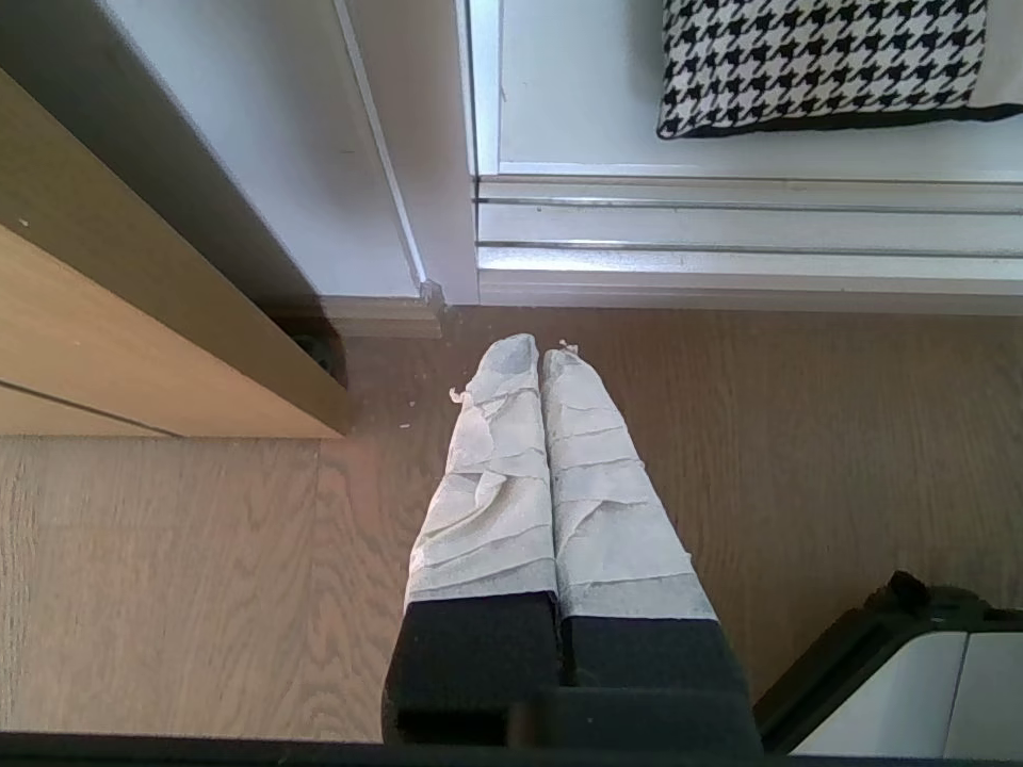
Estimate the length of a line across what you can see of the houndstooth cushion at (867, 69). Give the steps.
Real size ≈ 23.9 cm
Opposite edges: (666, 69), (978, 69)
Apparent size = 978 − 666 = 312 px
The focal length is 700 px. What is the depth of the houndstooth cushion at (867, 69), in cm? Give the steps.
Distance = focal length × real size / apparent size = 700 × 23.9 / 312 = 53.6 cm
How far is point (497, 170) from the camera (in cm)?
64.7
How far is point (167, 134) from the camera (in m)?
0.363
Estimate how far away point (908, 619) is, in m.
0.396
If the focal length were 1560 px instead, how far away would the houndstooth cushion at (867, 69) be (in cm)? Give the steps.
Distance = focal length × real size / apparent size = 1560 × 23.9 / 312 = 119.5 cm
